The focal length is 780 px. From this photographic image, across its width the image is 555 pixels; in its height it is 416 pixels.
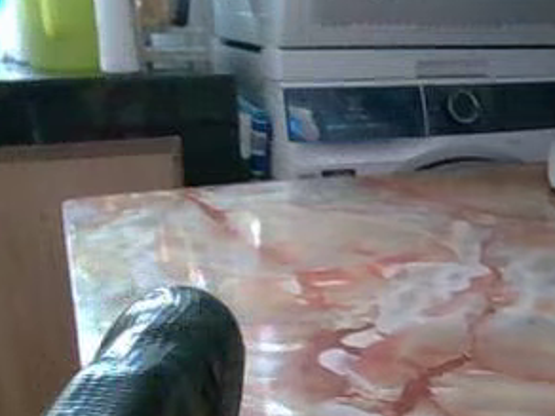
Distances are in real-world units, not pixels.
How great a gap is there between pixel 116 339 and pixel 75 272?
538mm

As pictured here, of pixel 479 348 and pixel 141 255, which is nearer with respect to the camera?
pixel 479 348

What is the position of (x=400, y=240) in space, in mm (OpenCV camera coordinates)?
(107, 28, 666)

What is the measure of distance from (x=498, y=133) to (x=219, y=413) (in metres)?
1.11

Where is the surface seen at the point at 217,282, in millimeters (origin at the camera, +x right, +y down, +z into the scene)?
(-43, 55, 578)

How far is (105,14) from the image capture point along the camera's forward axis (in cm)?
114.6

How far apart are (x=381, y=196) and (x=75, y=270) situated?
1.121 ft

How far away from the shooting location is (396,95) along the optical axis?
110.7 centimetres

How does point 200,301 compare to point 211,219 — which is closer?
point 200,301

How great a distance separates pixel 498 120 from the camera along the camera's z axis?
113.6 centimetres

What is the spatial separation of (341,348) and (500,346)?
0.10 metres

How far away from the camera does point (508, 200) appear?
795 millimetres

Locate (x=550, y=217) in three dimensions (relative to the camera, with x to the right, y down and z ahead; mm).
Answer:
(267, 7, 732)

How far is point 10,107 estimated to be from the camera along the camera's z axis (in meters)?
1.10

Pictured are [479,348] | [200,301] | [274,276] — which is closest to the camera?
[200,301]

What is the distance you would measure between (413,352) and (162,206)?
0.42 meters

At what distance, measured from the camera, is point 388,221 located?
0.73 metres

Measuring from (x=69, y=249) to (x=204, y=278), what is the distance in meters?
0.14

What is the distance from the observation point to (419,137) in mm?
1118

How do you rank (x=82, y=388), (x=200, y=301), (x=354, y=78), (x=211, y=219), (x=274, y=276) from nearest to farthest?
1. (x=82, y=388)
2. (x=200, y=301)
3. (x=274, y=276)
4. (x=211, y=219)
5. (x=354, y=78)

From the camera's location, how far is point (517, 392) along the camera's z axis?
0.39m

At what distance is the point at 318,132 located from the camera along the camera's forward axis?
109.2cm
